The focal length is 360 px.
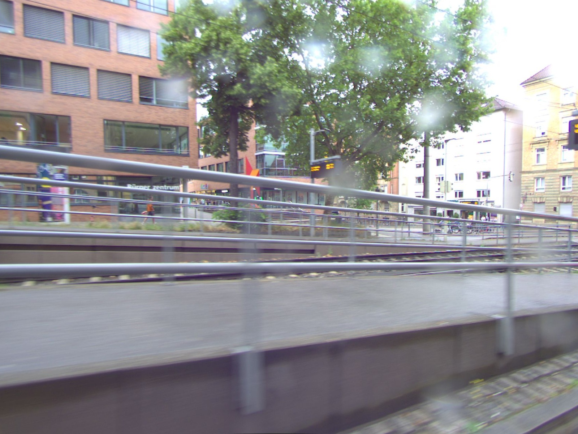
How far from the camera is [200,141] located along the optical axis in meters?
20.0

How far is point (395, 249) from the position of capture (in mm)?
15120

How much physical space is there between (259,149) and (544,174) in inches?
1535

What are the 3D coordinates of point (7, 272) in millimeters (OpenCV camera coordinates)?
(-6140, 1168, 7532)

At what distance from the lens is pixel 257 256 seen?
11560 mm

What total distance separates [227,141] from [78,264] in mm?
11129

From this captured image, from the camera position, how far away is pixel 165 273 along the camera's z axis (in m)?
8.81

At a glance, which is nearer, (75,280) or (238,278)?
(75,280)

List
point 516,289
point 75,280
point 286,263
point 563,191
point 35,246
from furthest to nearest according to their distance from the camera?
point 563,191
point 286,263
point 35,246
point 75,280
point 516,289

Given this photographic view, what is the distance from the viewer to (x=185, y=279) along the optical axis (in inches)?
310

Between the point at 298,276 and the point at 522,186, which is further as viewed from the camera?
the point at 522,186

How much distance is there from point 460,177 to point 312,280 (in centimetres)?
5998

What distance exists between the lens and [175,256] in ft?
34.1

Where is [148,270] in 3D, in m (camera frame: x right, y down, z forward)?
(-3.57, 1.31, 8.88)

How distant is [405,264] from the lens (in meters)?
11.0

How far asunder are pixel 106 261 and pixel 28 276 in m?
1.94

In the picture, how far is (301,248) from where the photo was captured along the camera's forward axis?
12.9 meters

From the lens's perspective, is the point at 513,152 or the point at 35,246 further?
the point at 513,152

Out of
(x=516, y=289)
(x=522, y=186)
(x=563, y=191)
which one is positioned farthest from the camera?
(x=522, y=186)

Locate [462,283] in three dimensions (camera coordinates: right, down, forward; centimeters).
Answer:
(230, 85, 481)

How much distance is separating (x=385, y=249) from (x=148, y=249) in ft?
30.4

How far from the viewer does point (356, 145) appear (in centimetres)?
2496

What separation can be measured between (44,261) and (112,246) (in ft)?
5.24
